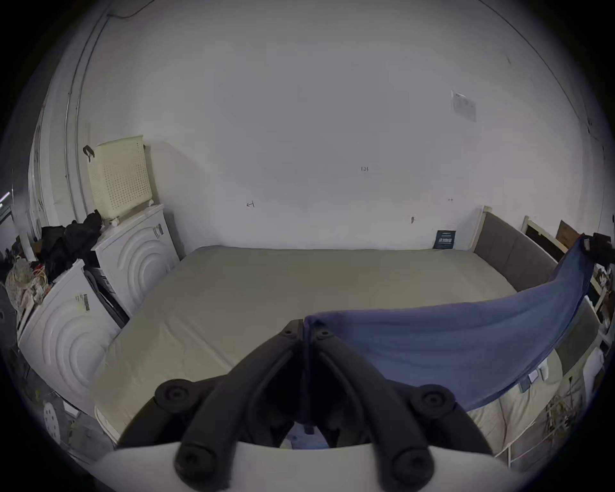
farther from lens, pixel (363, 239) or pixel (241, 289)	Pixel (363, 239).
camera range to pixel (377, 383)	2.0 inches.
line length pixel (377, 383) to pixel (241, 289)	30.6 inches.
